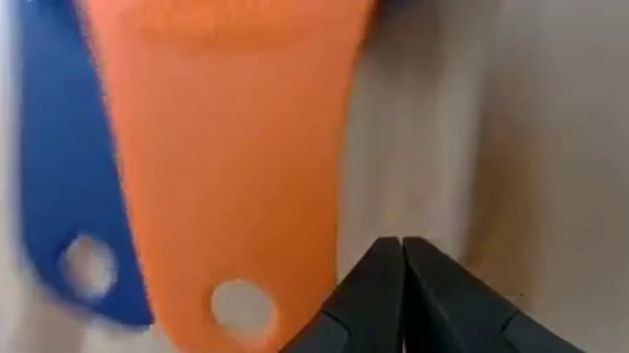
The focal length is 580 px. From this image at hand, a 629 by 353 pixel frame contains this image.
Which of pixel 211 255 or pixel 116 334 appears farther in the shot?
pixel 116 334

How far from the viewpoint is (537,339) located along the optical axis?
66mm

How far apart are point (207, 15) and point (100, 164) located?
84 mm

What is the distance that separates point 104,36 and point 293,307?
4.8cm

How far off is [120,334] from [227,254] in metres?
0.073

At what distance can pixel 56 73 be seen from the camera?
151mm

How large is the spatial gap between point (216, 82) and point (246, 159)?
11mm

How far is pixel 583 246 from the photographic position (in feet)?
0.390

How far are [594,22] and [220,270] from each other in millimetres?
92

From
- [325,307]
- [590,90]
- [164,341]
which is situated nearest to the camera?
[325,307]

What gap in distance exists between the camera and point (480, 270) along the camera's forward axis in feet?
0.408

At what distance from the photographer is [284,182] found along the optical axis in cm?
8.3

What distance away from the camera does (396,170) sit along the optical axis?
5.08 inches

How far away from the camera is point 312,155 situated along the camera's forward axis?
0.268 ft

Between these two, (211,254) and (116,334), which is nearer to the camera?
(211,254)

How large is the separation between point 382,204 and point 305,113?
0.181 feet

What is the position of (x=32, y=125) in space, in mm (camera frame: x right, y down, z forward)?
(-72, -13, 153)

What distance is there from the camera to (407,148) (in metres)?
0.128

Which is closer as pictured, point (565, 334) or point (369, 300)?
point (369, 300)

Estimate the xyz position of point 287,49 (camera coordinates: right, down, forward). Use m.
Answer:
(-0.003, -0.017, 0.077)

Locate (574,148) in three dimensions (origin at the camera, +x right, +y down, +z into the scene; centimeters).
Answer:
(5.5, -0.6, 11.9)

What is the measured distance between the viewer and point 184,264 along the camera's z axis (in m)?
0.090

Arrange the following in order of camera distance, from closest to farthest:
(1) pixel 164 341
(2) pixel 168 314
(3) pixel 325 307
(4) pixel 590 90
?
(3) pixel 325 307 < (2) pixel 168 314 < (4) pixel 590 90 < (1) pixel 164 341
